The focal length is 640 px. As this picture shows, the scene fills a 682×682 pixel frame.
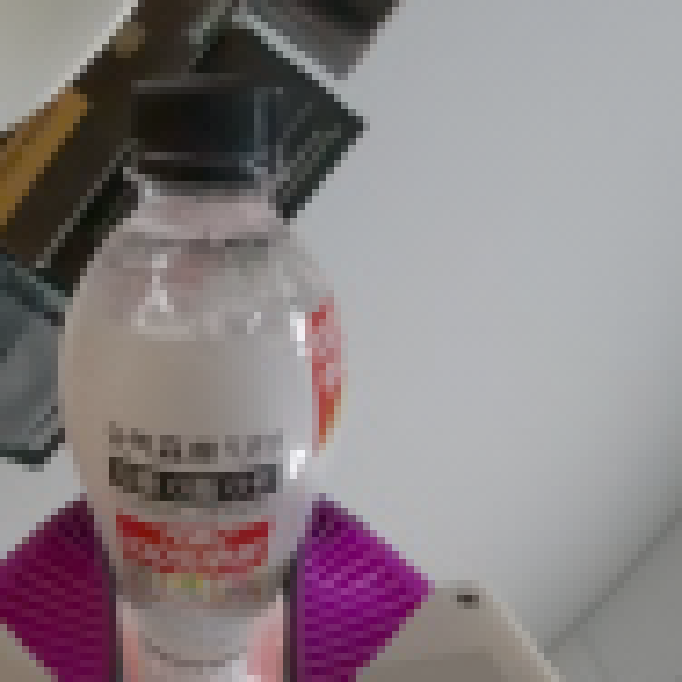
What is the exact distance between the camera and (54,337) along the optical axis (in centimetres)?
98.6

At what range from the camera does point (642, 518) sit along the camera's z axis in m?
1.856

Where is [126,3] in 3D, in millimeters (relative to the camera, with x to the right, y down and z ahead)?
(-56, -93, 150)

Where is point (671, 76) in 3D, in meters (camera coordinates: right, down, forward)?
(0.992, -0.691, 1.519)

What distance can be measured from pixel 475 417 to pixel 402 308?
0.365m

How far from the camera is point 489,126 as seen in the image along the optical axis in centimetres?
148.4

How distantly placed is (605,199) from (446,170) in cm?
47.0

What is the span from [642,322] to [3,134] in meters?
1.768

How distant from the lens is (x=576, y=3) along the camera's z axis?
4.714 feet

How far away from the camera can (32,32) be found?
0.145 metres

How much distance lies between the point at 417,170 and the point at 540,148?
0.340 m

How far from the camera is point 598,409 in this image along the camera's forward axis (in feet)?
5.633

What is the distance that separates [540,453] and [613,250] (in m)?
0.583

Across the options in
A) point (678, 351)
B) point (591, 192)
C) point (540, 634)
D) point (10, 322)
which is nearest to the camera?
point (10, 322)

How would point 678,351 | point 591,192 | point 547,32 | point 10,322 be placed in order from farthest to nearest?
1. point 678,351
2. point 591,192
3. point 547,32
4. point 10,322

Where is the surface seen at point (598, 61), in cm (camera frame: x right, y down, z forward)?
(72.7, -69.9, 148.1)

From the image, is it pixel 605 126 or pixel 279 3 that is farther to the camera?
pixel 605 126

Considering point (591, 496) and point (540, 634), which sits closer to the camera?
point (591, 496)

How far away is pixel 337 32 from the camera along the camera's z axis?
0.266 meters

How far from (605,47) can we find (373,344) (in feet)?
3.329

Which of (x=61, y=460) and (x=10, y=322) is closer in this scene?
(x=10, y=322)

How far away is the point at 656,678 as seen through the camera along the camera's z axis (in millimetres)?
1490

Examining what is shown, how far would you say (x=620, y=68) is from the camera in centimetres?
149.4
